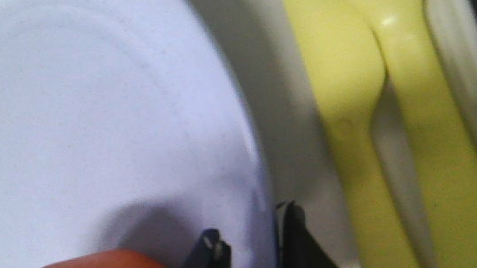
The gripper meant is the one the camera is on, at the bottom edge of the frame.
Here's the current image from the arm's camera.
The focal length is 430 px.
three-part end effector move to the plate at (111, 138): 6cm to the left, 1cm up, 6cm forward
